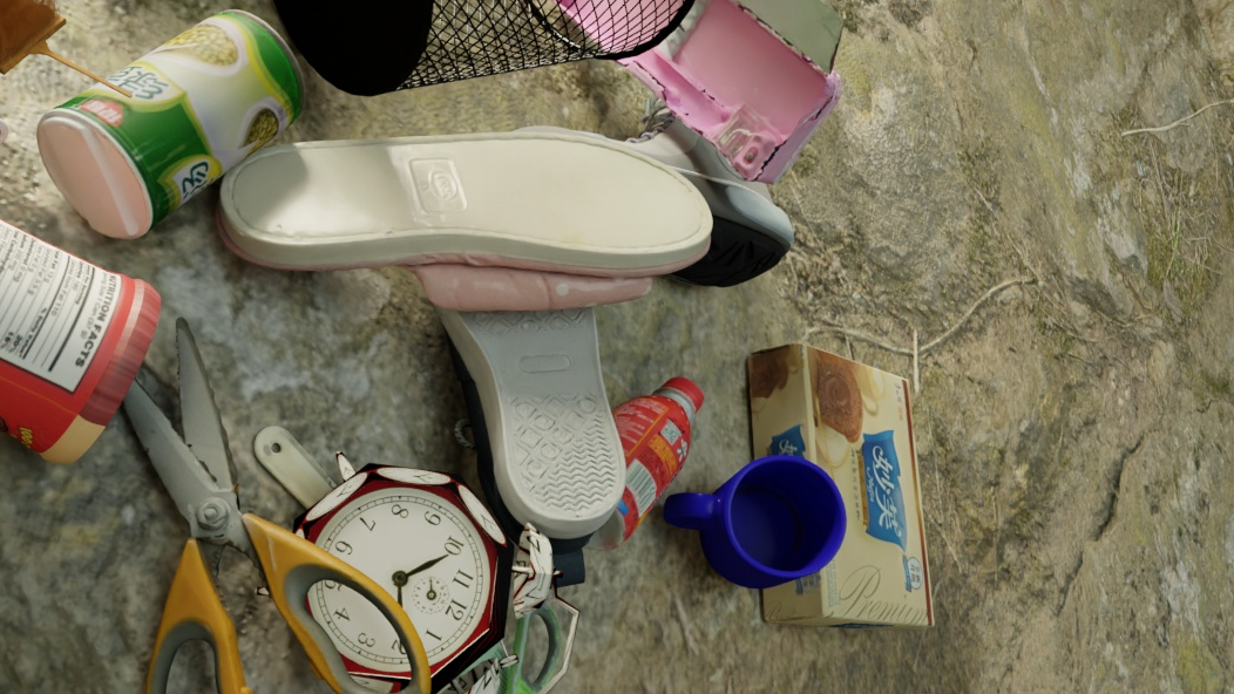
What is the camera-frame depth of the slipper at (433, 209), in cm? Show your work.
Edges: (217, 219), (711, 219)
Real span across the line of sight: about 27.4 cm
Span in the image = 711 - 217 = 494 px
Focal length: about 1080 px
Distance from the camera = focal length * real span / span in the image = 1080 * 27.4 / 494 = 59.9 cm
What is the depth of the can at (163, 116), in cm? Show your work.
Edges: (60, 192), (292, 53)
Real span across the line of sight: about 13.3 cm
Span in the image = sqrt((292 - 60)^2 + (192 - 53)^2) = 270 px
Distance from the camera = focal length * real span / span in the image = 1080 * 13.3 / 270 = 53.2 cm
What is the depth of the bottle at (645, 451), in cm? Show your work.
Edges: (663, 383), (618, 547)
Real span across the line of sight: about 11.0 cm
Span in the image = sqrt((663 - 618)^2 + (547 - 383)^2) = 170 px
Distance from the camera = focal length * real span / span in the image = 1080 * 11.0 / 170 = 69.9 cm
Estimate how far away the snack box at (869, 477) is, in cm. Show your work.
Edges: (821, 349), (839, 627)
Real span across the line of sight: about 21.8 cm
Span in the image = sqrt((839 - 821)^2 + (627 - 349)^2) = 279 px
Distance from the camera = focal length * real span / span in the image = 1080 * 21.8 / 279 = 84.4 cm
